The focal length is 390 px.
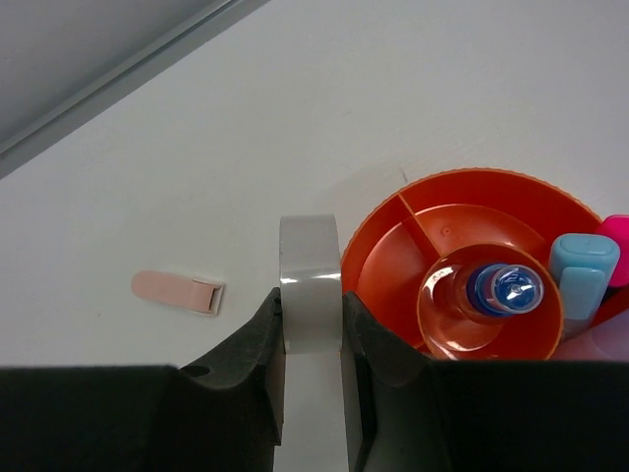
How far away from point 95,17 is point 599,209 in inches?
18.51

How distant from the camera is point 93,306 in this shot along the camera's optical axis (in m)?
0.353

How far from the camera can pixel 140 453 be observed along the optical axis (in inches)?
1.31

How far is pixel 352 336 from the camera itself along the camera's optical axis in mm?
104

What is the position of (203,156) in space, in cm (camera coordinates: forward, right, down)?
(35.2, -10.5, -7.5)

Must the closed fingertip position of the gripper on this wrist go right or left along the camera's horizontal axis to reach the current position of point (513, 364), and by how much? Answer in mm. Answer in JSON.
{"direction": "right", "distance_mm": 19}

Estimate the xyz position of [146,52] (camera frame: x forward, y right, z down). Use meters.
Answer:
(0.407, -0.183, -0.198)

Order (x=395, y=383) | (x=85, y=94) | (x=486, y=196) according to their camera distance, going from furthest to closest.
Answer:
(x=85, y=94) > (x=486, y=196) > (x=395, y=383)

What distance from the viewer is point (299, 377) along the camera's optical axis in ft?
0.992

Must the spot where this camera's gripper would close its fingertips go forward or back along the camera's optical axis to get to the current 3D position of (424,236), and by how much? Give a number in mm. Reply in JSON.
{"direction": "forward", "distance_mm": 64}

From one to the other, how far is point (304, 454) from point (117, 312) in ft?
0.670

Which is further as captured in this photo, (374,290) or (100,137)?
(100,137)

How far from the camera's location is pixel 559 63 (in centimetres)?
29.8

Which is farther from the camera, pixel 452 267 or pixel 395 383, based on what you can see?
pixel 452 267

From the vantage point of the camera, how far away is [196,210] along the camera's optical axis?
345mm

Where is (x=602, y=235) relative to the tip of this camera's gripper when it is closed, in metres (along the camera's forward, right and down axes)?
(0.015, 0.124, -0.025)

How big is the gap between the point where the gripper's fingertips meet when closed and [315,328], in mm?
21

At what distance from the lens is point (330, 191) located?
0.321 meters

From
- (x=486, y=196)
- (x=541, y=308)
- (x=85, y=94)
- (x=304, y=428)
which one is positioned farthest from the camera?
(x=85, y=94)

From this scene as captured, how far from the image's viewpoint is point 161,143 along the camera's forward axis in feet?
1.196

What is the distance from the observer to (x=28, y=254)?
37.8 centimetres

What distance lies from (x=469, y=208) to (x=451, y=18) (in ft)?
0.630

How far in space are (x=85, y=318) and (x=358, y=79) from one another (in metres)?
0.326

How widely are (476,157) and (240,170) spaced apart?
0.646 feet

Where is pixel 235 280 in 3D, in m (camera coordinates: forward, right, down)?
(0.327, -0.071, 0.036)

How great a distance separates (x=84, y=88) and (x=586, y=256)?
19.18 inches

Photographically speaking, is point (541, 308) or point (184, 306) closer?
point (541, 308)
